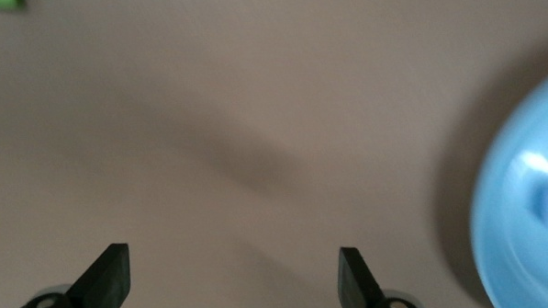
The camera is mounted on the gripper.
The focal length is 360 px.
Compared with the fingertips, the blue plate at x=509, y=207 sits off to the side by 155 mm right.
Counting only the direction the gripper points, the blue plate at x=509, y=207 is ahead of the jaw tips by 40 mm.
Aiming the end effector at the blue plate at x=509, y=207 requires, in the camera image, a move up.
